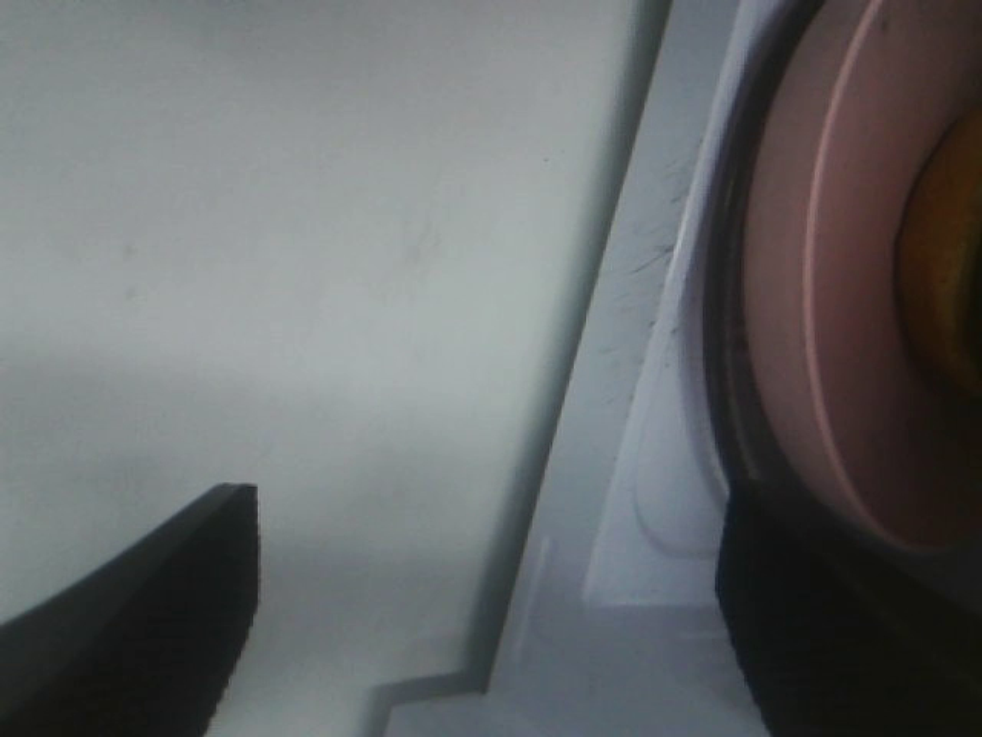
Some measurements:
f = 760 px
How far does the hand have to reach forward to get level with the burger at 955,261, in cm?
roughly 13.9 cm
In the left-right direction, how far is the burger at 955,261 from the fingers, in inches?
6.1 in to the right
